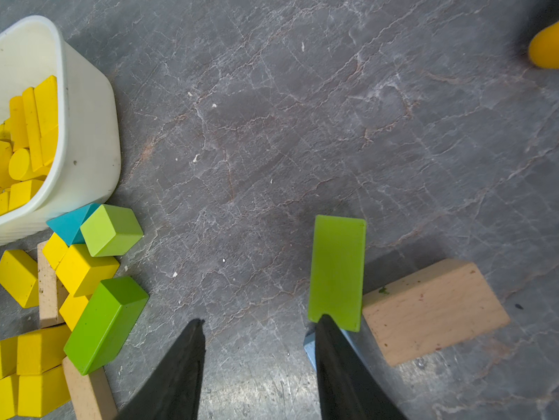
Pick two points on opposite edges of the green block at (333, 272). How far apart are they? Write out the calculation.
True size ≈ 2.9 cm
Opposite edges: (311, 271), (363, 275)
Size in pixels = √((363 - 311)² + (275 - 271)²) = 52 px
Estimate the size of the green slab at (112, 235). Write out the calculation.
True size ≈ 4.4 cm
Opposite edges: (99, 207), (122, 255)
Size in pixels = √((122 - 99)² + (255 - 207)²) = 53 px
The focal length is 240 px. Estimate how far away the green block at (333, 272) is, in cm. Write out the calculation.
Depth = focal length · true size / size in pixels = 240 · 2.9 / 52 = 13.4 cm
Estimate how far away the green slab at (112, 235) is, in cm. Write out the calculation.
Depth = focal length · true size / size in pixels = 240 · 4.4 / 53 = 19.9 cm
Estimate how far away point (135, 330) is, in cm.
20.5
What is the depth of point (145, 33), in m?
0.25
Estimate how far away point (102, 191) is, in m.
0.21
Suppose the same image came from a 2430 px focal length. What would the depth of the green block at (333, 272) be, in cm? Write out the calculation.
Depth = focal length · true size / size in pixels = 2430 · 2.9 / 52 = 135.5 cm
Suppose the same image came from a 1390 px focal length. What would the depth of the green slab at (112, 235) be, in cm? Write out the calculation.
Depth = focal length · true size / size in pixels = 1390 · 4.4 / 53 = 115.4 cm
